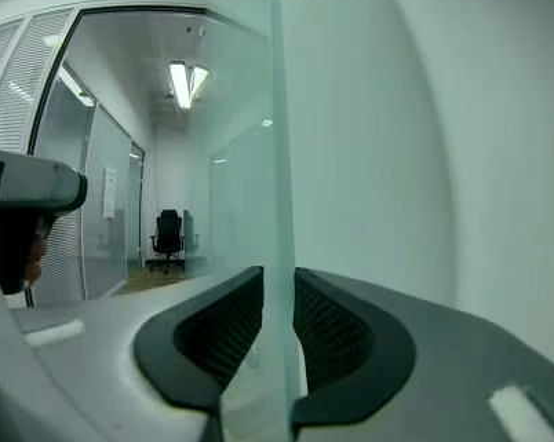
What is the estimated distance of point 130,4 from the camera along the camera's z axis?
22.41 inches

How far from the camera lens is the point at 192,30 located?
1810 millimetres

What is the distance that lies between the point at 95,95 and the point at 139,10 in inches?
53.34

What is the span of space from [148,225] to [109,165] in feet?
4.968

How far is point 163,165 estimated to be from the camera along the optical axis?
339.5 cm

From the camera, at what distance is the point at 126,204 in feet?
7.935

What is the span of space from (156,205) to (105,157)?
1583mm

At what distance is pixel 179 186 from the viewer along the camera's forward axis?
3.512 meters

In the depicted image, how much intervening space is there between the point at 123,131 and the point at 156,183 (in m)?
1.314

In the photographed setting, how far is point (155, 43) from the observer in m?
1.881

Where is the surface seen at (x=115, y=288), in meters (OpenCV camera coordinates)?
(-1.812, 0.843, 2.060)

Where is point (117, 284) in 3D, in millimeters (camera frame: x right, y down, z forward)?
(-1838, 818, 2141)

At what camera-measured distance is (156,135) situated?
3311mm

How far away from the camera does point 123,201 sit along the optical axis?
92.40 inches

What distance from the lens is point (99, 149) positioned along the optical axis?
1.689 metres

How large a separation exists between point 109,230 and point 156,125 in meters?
2.300

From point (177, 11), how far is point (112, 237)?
233.1cm

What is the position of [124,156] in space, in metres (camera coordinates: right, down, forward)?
(-1.998, -0.752, 2.278)
